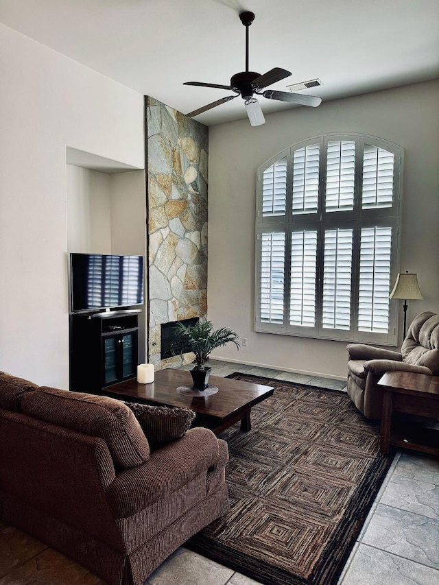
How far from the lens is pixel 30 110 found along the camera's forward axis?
3.81 m

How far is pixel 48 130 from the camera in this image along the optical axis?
398 cm

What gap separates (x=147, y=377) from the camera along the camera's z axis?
355 centimetres

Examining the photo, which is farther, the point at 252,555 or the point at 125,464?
the point at 252,555

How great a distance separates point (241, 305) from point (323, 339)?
4.29 feet

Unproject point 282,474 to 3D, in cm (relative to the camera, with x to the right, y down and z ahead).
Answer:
(44, 127, 289)

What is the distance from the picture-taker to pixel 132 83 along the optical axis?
15.5ft

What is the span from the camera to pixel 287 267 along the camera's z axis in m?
5.52

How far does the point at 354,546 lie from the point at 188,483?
0.93 m

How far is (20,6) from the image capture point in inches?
129

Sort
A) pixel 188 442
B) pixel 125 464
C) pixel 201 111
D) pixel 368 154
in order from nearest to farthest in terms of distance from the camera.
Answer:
pixel 125 464 < pixel 188 442 < pixel 201 111 < pixel 368 154

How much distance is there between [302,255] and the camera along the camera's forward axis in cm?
538

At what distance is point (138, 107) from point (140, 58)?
0.89 m

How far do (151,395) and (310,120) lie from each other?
4016mm

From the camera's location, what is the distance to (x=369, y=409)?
3758 millimetres

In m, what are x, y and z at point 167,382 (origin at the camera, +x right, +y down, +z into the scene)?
(-0.45, 0.78, 3.62)

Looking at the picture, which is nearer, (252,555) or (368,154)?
(252,555)

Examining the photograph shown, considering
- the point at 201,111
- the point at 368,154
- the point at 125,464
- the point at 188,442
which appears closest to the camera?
the point at 125,464

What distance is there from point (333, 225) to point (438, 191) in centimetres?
118

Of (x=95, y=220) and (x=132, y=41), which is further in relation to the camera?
(x=95, y=220)

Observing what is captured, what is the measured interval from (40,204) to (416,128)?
410 cm

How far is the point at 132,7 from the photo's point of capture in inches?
130

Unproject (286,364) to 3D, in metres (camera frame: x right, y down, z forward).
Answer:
(0.91, 0.98, 5.67)
